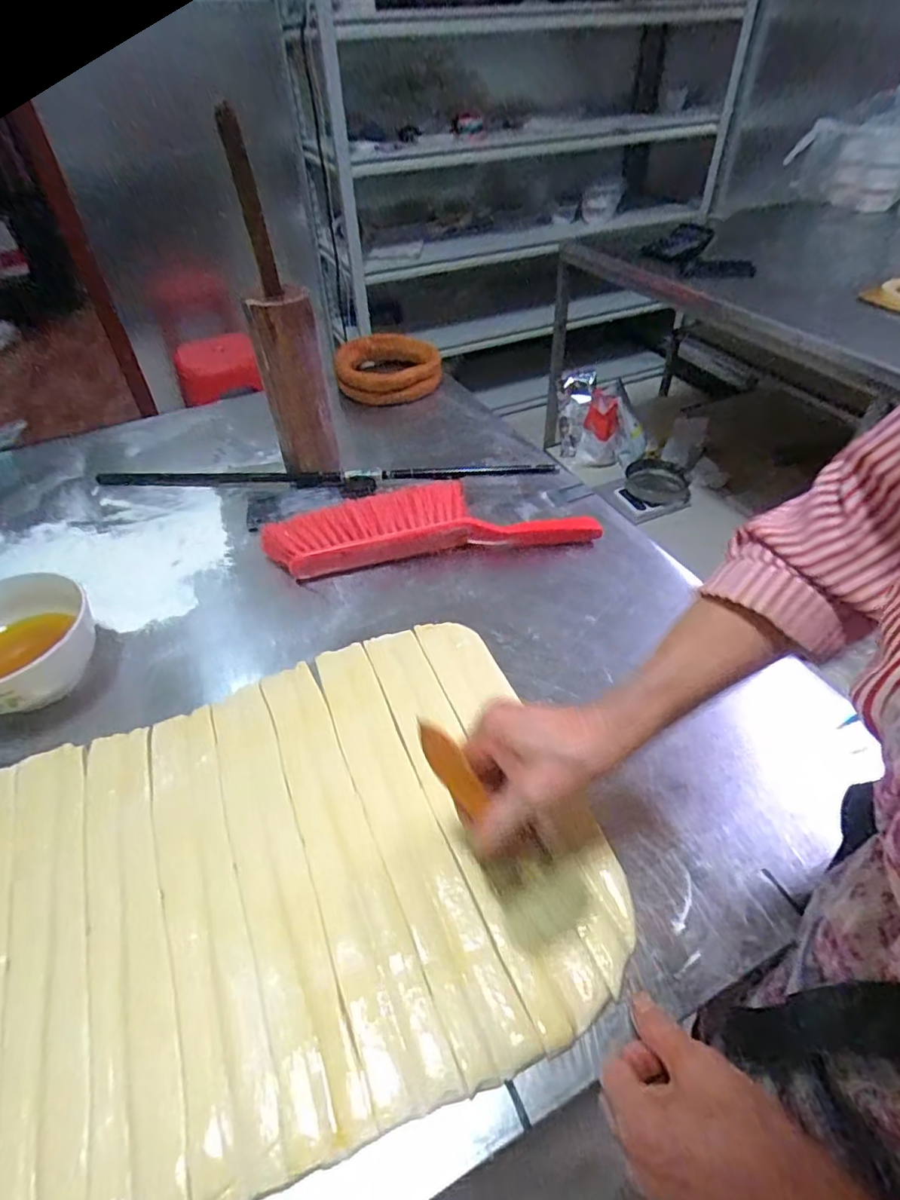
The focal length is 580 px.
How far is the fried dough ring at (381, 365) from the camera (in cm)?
101.2
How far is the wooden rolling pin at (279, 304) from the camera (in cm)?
69.2
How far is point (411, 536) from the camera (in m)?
0.669
